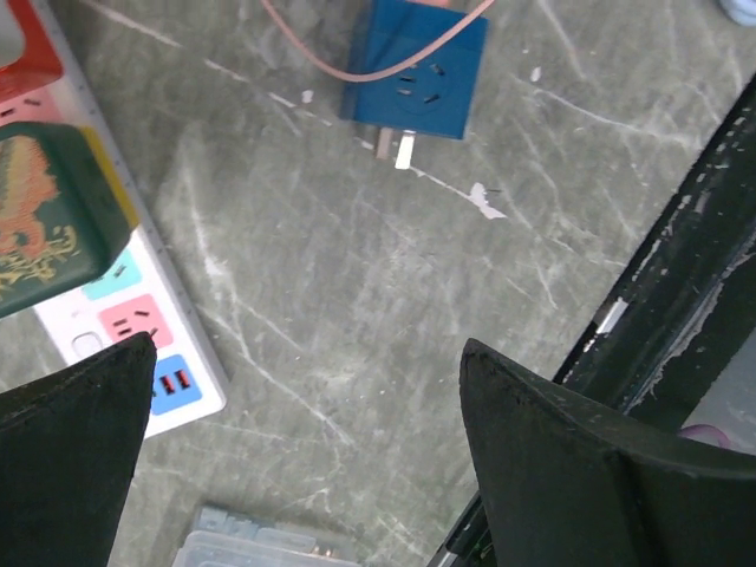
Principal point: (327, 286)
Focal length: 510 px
Q1. What are the camera-frame x, y, z coordinates of the white power strip, in cm? The axes are x right, y down, z forward.
A1. -14.1, 1.9, 29.8

